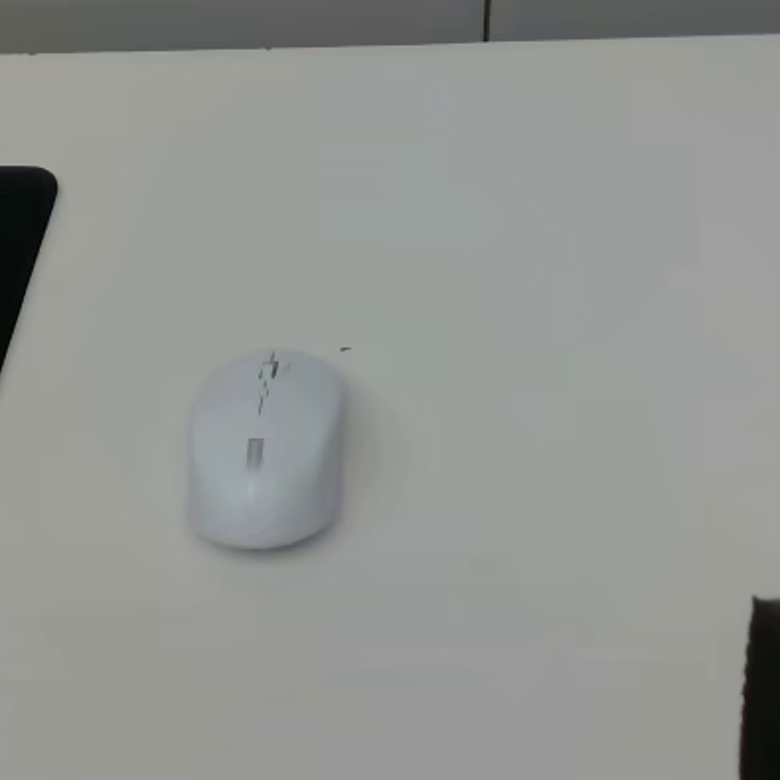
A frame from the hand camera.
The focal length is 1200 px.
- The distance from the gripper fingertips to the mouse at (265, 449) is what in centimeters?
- 32.5 centimeters.
